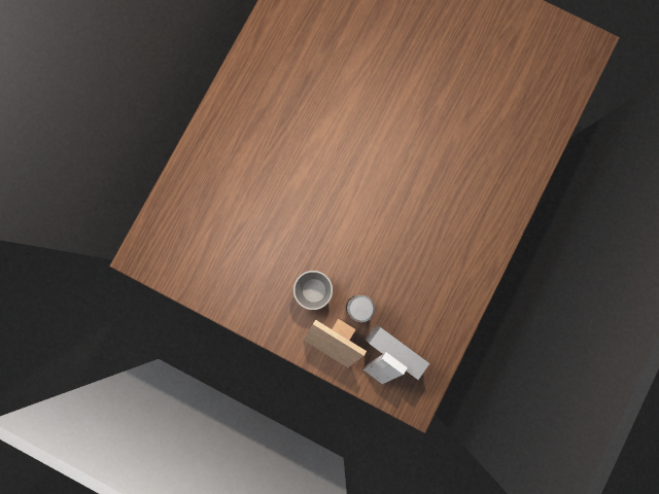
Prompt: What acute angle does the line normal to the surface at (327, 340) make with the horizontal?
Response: 19°.

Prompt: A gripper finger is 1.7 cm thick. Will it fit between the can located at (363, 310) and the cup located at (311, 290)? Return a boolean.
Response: True

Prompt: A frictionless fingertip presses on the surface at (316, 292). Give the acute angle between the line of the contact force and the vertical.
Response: 1°.

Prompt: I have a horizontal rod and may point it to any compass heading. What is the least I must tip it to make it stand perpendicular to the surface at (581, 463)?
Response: 0°.

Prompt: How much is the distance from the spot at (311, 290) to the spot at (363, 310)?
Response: 17.3 cm.

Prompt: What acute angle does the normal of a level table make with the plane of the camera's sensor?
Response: 85°.

